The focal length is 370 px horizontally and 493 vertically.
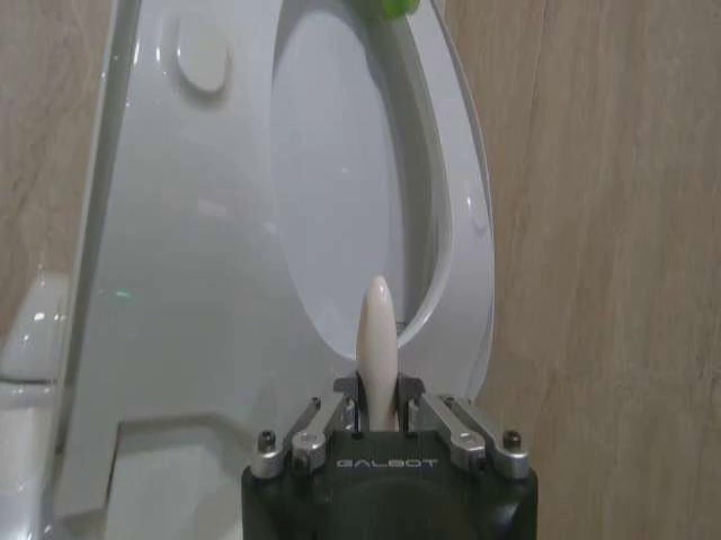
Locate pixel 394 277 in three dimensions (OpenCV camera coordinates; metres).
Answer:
(0.037, 0.004, 0.425)

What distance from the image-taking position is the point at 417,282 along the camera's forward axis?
415 millimetres

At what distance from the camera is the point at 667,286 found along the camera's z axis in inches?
21.07

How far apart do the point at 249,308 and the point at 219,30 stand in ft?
0.416

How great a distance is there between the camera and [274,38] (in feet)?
0.816

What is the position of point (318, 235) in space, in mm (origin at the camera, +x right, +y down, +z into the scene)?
(-42, -26, 349)

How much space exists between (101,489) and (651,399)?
66.4cm

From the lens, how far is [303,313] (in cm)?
25.1

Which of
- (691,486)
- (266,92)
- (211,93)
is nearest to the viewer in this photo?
(211,93)

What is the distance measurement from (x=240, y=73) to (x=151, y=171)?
0.072 meters

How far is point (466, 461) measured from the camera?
0.388 ft

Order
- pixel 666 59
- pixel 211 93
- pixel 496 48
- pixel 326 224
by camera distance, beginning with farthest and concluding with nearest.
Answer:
1. pixel 496 48
2. pixel 666 59
3. pixel 326 224
4. pixel 211 93

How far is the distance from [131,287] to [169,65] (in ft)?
0.295

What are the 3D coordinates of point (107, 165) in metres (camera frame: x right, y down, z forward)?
(-0.122, -0.038, 0.174)

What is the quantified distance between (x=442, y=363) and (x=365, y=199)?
154mm

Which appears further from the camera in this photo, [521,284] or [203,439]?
[521,284]

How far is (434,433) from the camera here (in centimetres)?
13.7

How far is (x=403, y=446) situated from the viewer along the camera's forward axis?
13.0cm

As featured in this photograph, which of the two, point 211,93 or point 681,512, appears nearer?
point 211,93

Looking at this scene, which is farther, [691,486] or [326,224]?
[691,486]

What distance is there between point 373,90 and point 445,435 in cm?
34.0

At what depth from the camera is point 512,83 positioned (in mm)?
763

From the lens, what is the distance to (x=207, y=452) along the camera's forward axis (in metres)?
0.248
